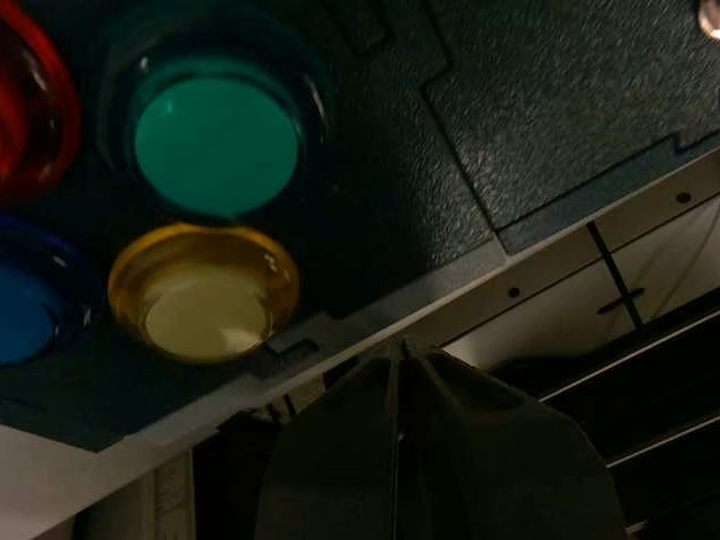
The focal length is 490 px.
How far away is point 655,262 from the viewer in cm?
39.5

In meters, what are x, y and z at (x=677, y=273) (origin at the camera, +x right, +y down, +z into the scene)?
(0.269, 0.003, 0.404)

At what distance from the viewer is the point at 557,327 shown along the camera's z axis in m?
0.43

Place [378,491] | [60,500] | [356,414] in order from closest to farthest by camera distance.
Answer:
[378,491] → [356,414] → [60,500]

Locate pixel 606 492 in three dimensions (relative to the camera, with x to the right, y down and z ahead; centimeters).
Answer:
(3.5, 3.2, 6.8)

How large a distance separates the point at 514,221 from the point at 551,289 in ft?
1.08

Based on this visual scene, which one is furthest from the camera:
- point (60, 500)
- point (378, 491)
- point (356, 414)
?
point (60, 500)

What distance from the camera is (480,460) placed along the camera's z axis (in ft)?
0.24

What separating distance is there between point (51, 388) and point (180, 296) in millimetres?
47

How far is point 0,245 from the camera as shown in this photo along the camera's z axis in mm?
71

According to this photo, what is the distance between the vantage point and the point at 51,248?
2.96 inches

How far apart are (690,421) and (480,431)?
0.26 m

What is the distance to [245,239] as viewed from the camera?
8.2 centimetres

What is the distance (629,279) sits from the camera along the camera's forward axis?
15.89 inches

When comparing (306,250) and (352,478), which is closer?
(352,478)

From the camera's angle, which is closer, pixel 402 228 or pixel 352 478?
pixel 352 478

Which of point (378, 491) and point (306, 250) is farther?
point (306, 250)

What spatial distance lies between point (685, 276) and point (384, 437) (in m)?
0.43

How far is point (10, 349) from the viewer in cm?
7.8

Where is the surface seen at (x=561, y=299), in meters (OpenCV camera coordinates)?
(0.171, 0.025, 0.409)

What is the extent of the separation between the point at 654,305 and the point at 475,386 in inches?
15.97

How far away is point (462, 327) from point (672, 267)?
180mm

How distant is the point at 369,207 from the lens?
0.09 meters
